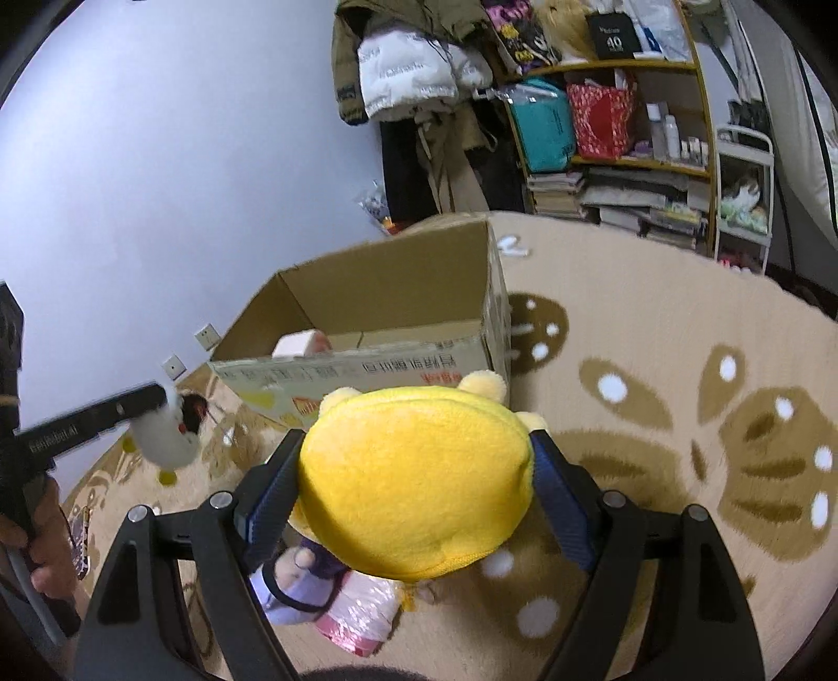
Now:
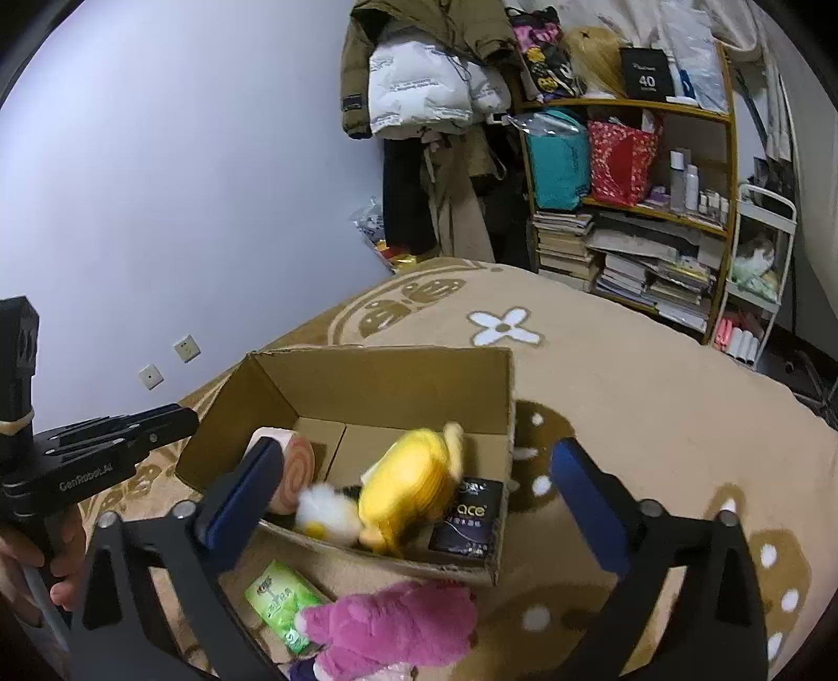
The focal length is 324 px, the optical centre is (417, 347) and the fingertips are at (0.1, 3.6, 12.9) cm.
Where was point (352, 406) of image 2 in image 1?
[363, 309]
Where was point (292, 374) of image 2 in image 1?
[311, 287]
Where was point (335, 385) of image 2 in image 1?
[350, 288]
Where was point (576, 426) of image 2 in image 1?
[568, 308]
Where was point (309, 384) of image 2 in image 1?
[326, 293]
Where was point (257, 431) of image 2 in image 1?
[281, 338]
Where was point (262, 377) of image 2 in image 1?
[286, 293]
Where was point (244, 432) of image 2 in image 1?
[269, 343]
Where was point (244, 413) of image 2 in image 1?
[269, 326]
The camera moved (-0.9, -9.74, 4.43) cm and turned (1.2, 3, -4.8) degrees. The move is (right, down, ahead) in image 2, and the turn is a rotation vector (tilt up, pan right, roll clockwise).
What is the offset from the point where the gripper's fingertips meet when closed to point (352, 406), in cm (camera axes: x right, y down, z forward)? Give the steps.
Match in image 1: (363, 309)
Lens distortion: small
With the camera's turn undone = (363, 309) rotated by (-1.2, -3, 4.8) degrees = (349, 310)
Disparity in y = 310 - 406 = -96 px
Pixels from centre = 310 - 347 = -37 px
Depth = (focal length * move down - pixels from centre * move ahead) / disparity = (324 * (-9.74) - (-37) * 4.43) / (-96) = (-3155.76 - (-163.91)) / (-96) = -2991.85 / (-96) = 31.2 cm
Right of the camera ≈ -6.5 cm
Down from the camera ≈ 5.8 cm
Offset = (right, down, depth) - fingertips = (-6.5, 5.8, 31.2) - (0.1, 3.6, 12.9) = (-6.6, 2.2, 18.3) cm
Would closing now pinch that exact spot? no
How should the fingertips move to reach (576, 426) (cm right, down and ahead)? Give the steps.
Match in image 1: (568, 308)
Lens distortion: too large to triangulate
Depth ≈ 27.2 cm
Right of the camera ≈ 15.0 cm
Down from the camera ≈ 7.5 cm
Offset = (right, down, depth) - fingertips = (15.0, 7.5, 27.2) - (0.1, 3.6, 12.9) = (14.9, 3.9, 14.3) cm
Would closing now pinch that exact spot? no
